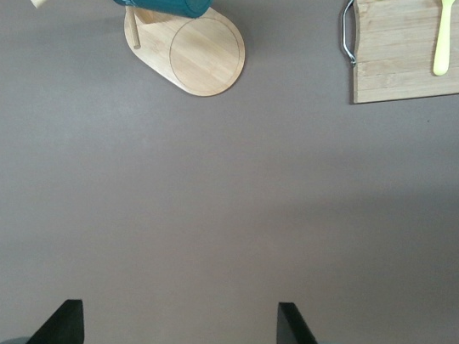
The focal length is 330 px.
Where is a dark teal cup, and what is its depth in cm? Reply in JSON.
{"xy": [181, 2], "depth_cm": 31.4}
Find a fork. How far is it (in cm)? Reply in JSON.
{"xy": [439, 67], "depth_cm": 52.9}
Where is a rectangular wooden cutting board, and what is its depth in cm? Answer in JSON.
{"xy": [397, 27], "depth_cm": 52.6}
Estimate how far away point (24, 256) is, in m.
0.668
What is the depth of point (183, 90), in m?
0.577
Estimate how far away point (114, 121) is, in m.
0.601
